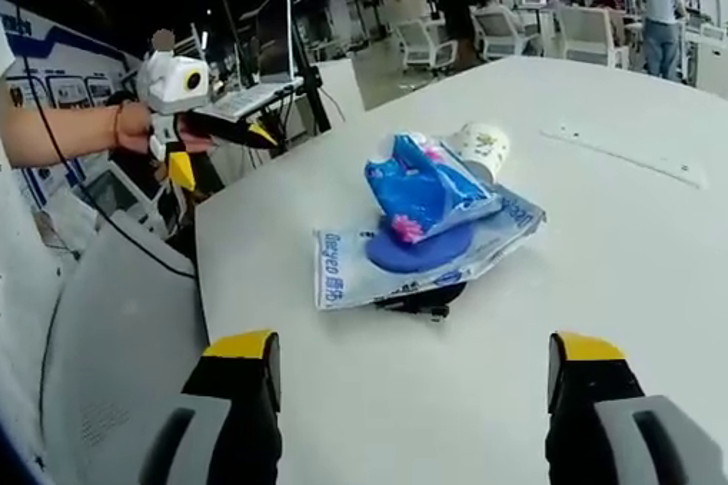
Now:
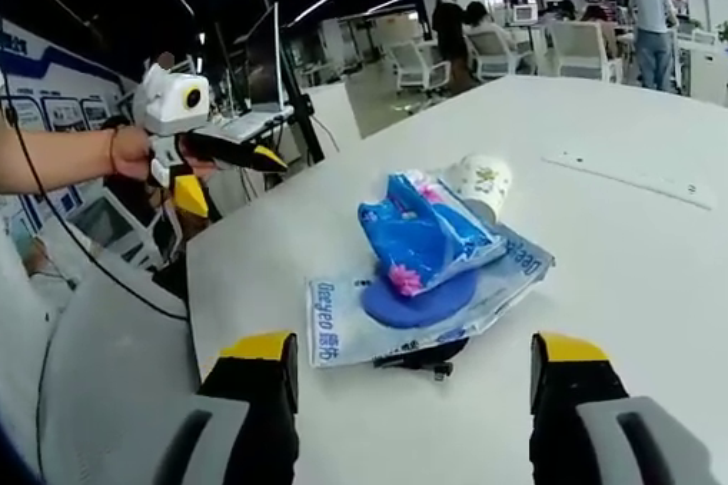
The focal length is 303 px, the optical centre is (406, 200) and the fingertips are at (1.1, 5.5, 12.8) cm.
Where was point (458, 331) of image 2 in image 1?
[454, 273]
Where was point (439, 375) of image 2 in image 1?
[436, 317]
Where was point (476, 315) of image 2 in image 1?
[472, 261]
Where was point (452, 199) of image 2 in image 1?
[453, 160]
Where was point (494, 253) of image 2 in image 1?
[489, 207]
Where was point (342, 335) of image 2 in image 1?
[347, 279]
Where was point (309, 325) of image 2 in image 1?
[316, 270]
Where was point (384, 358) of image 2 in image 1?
[385, 299]
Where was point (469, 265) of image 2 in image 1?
[466, 217]
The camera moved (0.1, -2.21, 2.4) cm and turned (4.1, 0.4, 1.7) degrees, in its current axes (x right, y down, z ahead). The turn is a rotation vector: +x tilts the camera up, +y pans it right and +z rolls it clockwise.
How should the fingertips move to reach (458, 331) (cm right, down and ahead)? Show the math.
Match in image 1: (454, 273)
Lens distortion: too large to triangulate
Depth ≈ 20.3 cm
Right of the camera ≈ 3.8 cm
Down from the camera ≈ 9.5 cm
From the fingertips = (right, down, depth) − fingertips = (3.8, 9.5, 20.3) − (1.1, 5.5, 12.8) = (2.7, 4.0, 7.5) cm
Would closing now pinch that exact spot? no
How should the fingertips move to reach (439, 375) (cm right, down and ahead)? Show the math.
Match in image 1: (436, 317)
Lens distortion: too large to triangulate
Depth ≈ 19.6 cm
Right of the camera ≈ 2.5 cm
Down from the camera ≈ 12.9 cm
From the fingertips = (right, down, depth) − fingertips = (2.5, 12.9, 19.6) − (1.1, 5.5, 12.8) = (1.4, 7.4, 6.8) cm
Would closing now pinch that exact spot? no
